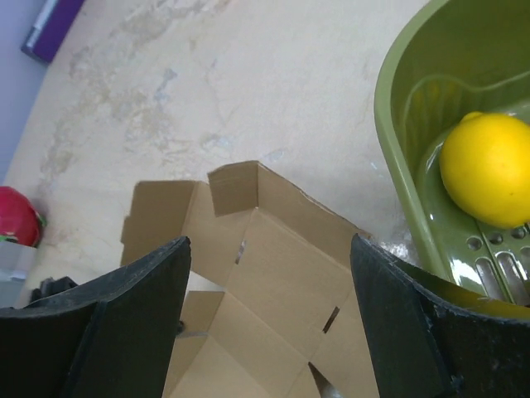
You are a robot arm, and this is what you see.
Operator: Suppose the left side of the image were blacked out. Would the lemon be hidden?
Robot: No.
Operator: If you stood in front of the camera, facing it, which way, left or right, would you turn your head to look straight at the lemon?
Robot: Left.
